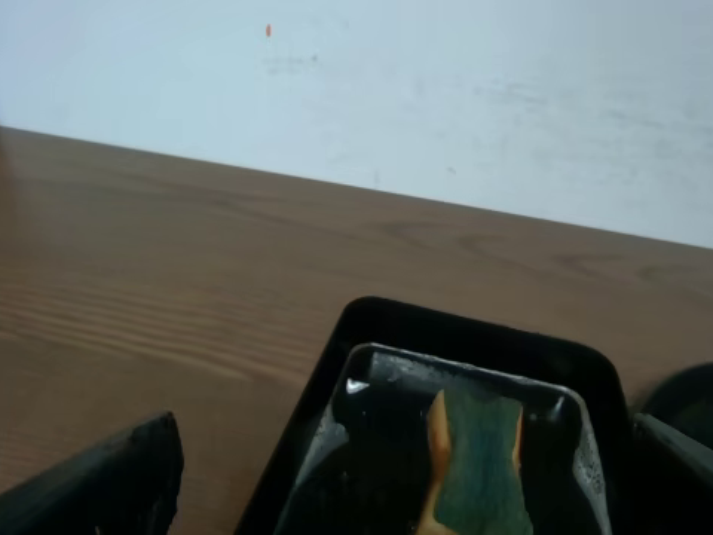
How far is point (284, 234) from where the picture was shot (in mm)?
492

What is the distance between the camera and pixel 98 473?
7.4cm

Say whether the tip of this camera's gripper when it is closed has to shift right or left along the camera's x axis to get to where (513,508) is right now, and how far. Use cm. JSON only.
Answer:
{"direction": "right", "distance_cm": 6.9}

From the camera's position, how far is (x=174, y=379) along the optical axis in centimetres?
31.8

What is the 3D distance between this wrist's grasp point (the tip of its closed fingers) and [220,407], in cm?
23.2

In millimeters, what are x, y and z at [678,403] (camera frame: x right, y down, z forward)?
(226, 96, 317)

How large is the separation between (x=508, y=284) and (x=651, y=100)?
271mm

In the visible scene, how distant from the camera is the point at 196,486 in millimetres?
257

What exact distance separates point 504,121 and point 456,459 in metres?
0.409

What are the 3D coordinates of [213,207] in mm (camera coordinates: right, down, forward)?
(-149, -63, 523)

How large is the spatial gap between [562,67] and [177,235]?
1.410 feet

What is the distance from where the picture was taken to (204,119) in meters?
0.597

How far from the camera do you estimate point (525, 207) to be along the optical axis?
0.587 m

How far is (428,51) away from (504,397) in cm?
37.4

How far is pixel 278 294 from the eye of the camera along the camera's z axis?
40.3 cm

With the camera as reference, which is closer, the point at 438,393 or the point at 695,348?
the point at 438,393

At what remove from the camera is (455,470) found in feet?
0.802

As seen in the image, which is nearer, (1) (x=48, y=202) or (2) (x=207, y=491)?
(2) (x=207, y=491)

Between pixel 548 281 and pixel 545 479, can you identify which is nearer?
pixel 545 479

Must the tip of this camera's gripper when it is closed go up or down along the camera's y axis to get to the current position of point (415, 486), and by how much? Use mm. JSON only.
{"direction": "down", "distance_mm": 87}

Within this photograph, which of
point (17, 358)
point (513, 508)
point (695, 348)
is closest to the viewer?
point (513, 508)

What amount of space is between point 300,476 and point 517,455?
119 millimetres

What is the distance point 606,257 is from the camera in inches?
20.62

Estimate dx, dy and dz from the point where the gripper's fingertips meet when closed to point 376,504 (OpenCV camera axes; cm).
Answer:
(0.3, 9.1, 15.8)

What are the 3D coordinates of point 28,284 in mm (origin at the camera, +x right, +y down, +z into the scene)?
(-246, 13, 385)

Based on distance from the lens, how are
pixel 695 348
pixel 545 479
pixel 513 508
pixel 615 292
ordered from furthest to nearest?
pixel 615 292 > pixel 695 348 > pixel 545 479 > pixel 513 508

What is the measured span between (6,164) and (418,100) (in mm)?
458
